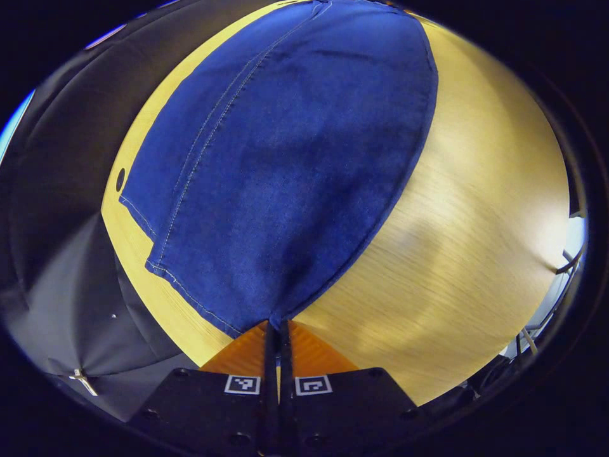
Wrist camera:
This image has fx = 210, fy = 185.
(1) Could you estimate how far the surface at (433, 227) is from the camera, in centimeters? No need to be exact.
Solution: It's 11 cm away.
(2) Could you estimate how far the surface at (342, 232) is from the camera, in centimeters? No need to be exact.
Solution: It's 13 cm away.
(3) Could you estimate how far the jeans near (281, 165) is from the camera, in centimeters? No need to be exact.
Solution: It's 15 cm away.
(4) Could you estimate how far the surface at (410, 362) is from the camera, in centimeters? No need to be exact.
Solution: It's 11 cm away.
(5) Could you estimate how far the surface at (276, 127) is from the camera, in centimeters? No need to be exact.
Solution: It's 15 cm away.
(6) Could you estimate how far the surface at (431, 252) is from the camera, in centimeters? No need to be exact.
Solution: It's 11 cm away.
(7) camera to the surface at (218, 202) distance pls
Answer in centimeters. No need to be exact.
Solution: Roughly 17 cm from the viewpoint.
(8) Does the surface at (201, 192) sit beyond the 10 cm mark from the camera?
Solution: yes
